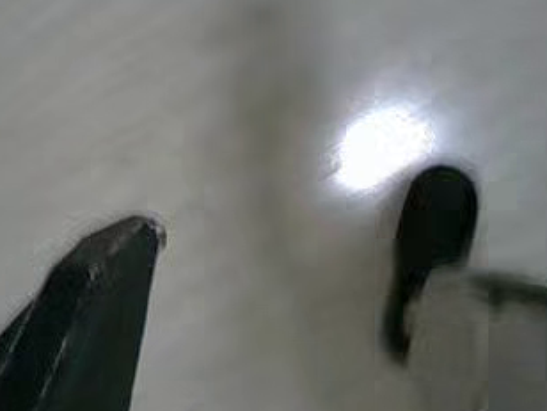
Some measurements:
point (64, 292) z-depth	8.8 cm
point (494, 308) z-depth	32.8 cm
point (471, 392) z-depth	31.5 cm
